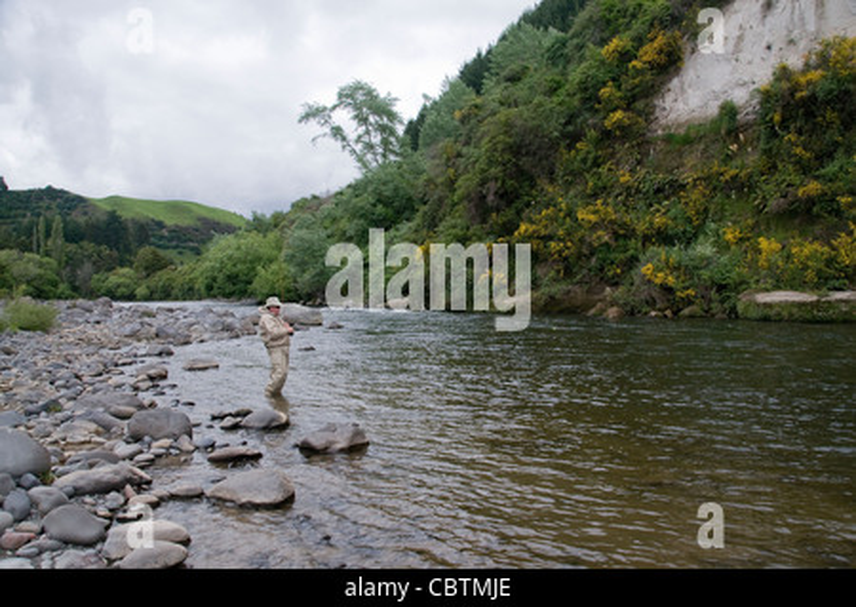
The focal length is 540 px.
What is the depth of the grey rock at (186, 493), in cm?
594.5
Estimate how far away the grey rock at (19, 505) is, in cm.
527.3
